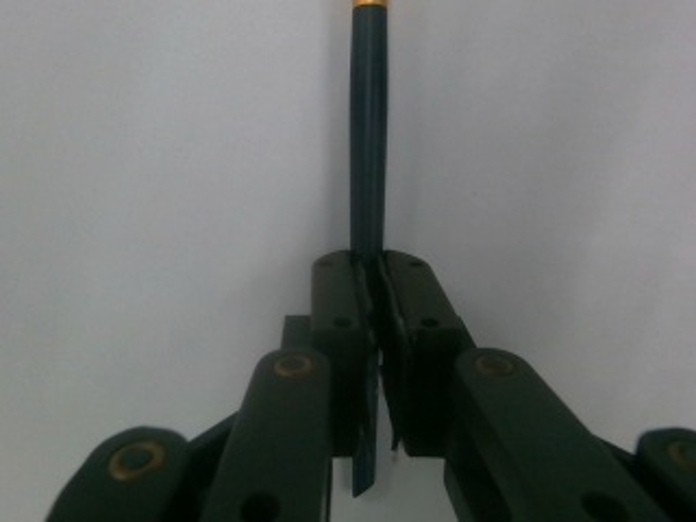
the surface at (18, 188)–the handle near (366, 153) distance - 3.2 inches
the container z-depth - no container in this image
distance from the surface at (290, 90) to the surface at (638, 133) - 3.3 inches
